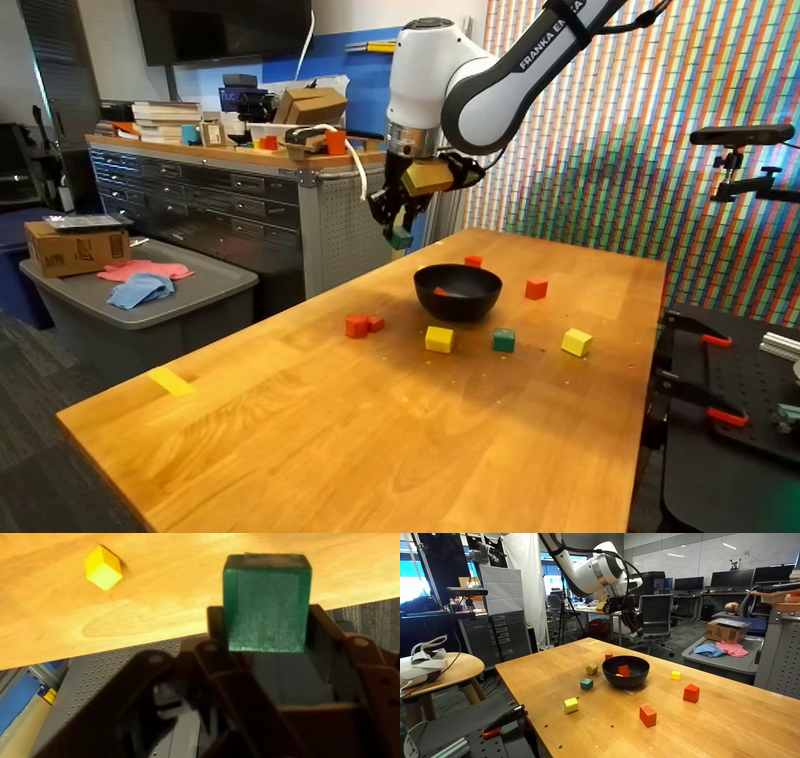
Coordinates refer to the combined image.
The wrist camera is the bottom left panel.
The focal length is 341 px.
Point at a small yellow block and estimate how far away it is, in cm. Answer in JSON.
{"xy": [103, 569], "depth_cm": 30.0}
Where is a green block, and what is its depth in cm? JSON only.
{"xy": [266, 603], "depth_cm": 14.4}
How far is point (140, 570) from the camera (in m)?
0.321
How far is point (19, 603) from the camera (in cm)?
36.8
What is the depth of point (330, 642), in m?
0.131
